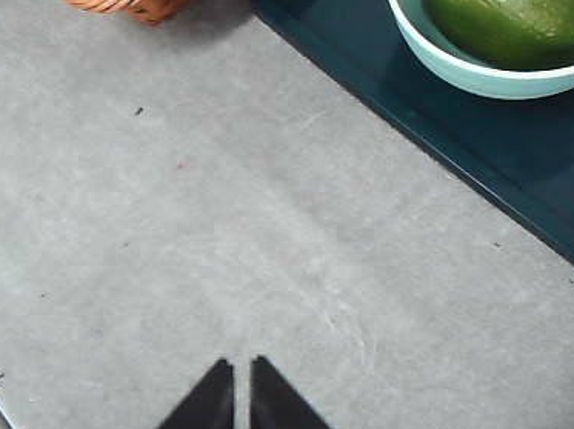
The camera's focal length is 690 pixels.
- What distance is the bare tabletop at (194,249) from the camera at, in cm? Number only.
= 34.5
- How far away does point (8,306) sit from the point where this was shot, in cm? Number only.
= 34.8
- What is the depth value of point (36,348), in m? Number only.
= 0.339
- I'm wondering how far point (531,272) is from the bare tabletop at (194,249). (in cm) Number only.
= 15.7
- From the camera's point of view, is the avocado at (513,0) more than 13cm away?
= Yes.
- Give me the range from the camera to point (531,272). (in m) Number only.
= 0.319
